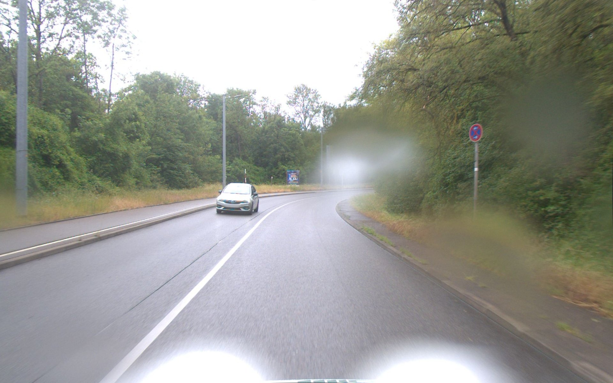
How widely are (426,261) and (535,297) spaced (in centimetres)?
351

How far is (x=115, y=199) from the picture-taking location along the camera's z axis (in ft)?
80.7

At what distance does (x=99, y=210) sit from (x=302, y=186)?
55.5 m

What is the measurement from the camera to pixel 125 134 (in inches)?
1247

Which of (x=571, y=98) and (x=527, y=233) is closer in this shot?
(x=571, y=98)

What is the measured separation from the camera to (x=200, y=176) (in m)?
50.7

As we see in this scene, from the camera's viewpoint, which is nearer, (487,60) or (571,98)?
(571,98)

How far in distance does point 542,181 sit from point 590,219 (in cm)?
164

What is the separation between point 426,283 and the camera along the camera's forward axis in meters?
8.67

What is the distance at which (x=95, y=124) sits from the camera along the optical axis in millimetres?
29048

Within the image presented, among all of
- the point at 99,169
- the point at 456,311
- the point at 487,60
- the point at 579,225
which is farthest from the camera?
the point at 99,169

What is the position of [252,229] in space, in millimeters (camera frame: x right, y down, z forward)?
(-2043, 1339, 17752)

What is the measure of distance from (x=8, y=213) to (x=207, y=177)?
36.3m

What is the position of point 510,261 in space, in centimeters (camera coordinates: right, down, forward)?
(346, 122, 899)

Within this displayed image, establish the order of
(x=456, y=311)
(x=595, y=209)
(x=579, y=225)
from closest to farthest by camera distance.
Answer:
(x=456, y=311) → (x=595, y=209) → (x=579, y=225)

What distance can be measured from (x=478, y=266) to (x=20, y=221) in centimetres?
1288

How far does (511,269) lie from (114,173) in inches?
1008

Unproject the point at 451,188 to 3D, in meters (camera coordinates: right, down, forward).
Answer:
(5.34, 0.01, 19.61)

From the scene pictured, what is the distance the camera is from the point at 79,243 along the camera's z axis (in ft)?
38.6

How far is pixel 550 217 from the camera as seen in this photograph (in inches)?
506

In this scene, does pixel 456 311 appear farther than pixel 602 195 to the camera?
No

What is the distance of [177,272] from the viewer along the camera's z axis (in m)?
9.09

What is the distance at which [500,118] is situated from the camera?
60.7 ft
